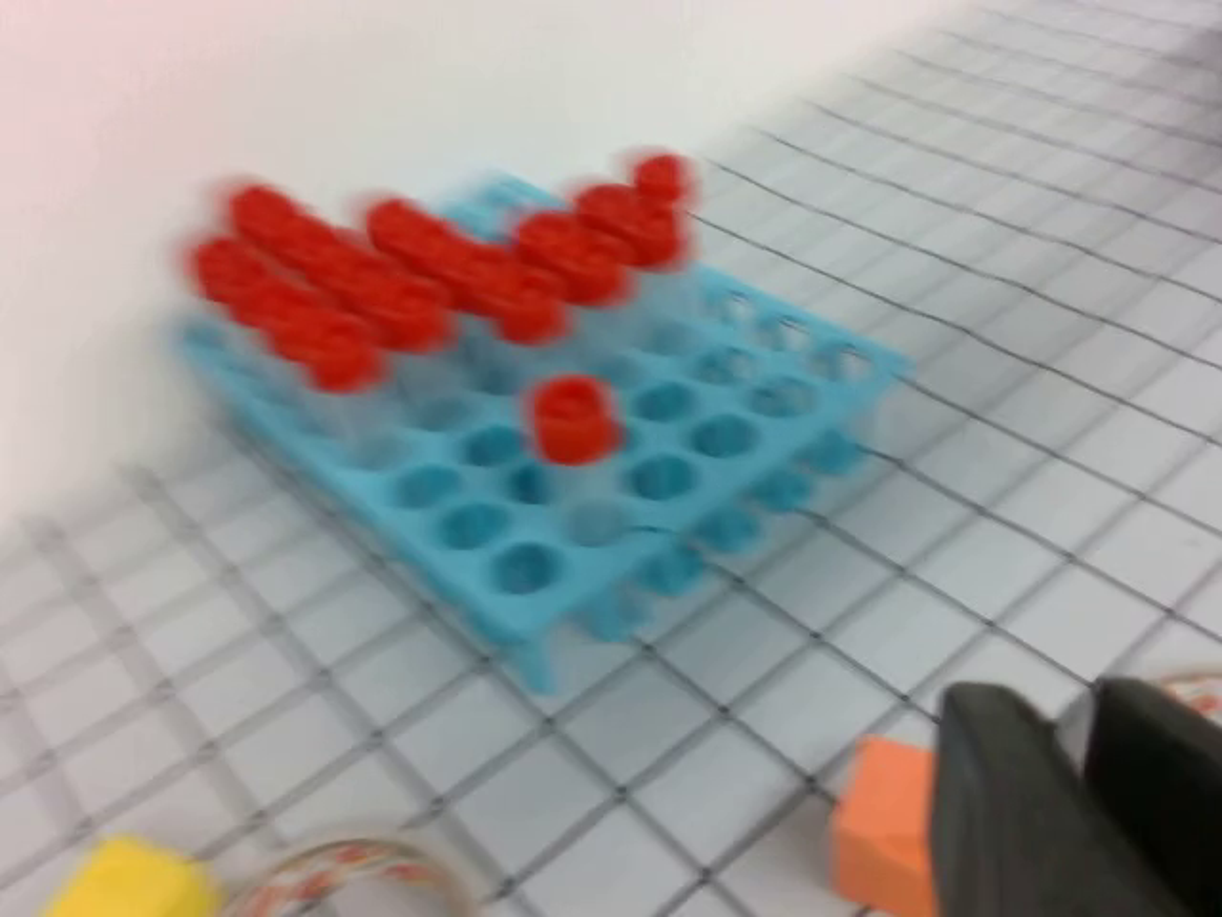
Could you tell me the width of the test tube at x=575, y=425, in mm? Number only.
24
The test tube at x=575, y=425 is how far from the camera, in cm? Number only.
37.2
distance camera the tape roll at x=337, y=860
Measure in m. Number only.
0.367
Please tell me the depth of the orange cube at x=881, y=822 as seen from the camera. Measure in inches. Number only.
13.0
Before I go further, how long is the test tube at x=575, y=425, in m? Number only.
0.062
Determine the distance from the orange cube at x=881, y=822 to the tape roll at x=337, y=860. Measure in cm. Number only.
16.8
